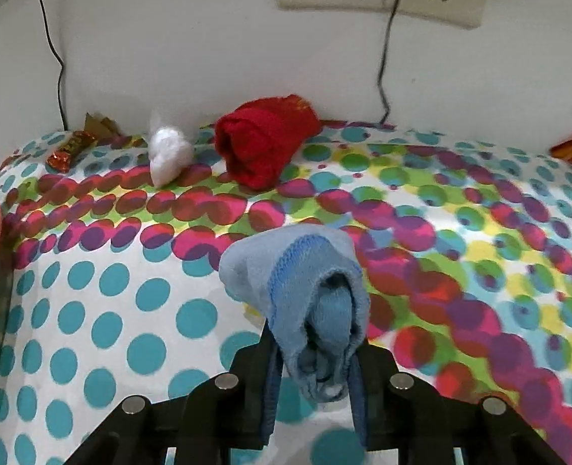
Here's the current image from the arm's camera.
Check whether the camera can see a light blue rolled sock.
Yes.
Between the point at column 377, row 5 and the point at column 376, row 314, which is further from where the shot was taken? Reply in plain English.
The point at column 377, row 5, by depth.
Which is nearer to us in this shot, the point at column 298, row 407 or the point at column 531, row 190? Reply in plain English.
The nearer one is the point at column 298, row 407.
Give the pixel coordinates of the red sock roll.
column 262, row 144
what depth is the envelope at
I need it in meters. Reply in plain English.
I can't see the envelope here.
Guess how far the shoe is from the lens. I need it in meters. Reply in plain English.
This image doesn't seem to have a shoe in it.
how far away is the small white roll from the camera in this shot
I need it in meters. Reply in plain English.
I'd say 0.228 m.
